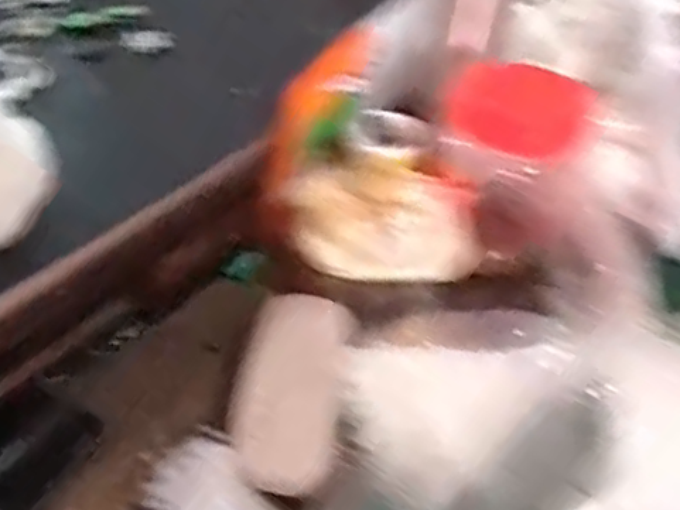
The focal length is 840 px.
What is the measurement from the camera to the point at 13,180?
1.559 feet

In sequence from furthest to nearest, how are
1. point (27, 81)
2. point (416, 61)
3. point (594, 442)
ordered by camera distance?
point (416, 61) > point (27, 81) > point (594, 442)

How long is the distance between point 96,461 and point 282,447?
0.12 m

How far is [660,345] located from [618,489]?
10.9cm

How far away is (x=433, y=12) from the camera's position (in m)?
0.69

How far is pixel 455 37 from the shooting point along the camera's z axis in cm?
69.7

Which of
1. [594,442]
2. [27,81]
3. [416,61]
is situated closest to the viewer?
[594,442]

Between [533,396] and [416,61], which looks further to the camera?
[416,61]

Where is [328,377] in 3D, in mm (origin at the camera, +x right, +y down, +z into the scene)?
(-10, 80, 560)

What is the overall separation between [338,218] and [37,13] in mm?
333

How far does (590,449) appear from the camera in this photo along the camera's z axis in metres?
0.56

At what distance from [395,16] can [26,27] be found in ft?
0.99

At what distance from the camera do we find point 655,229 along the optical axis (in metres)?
0.71

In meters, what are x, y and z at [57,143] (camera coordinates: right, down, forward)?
(-0.210, -0.086, 0.603)

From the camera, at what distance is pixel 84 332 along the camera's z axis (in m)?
0.55

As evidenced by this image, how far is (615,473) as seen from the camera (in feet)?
1.80

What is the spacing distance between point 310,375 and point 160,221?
0.469ft

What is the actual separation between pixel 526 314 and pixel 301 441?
0.611ft

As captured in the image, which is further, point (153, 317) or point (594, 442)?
point (153, 317)

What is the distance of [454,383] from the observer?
0.58 m

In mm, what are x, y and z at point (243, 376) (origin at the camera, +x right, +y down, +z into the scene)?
(-63, 79, 544)

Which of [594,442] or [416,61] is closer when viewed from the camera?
[594,442]

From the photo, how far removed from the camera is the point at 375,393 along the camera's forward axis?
564 mm
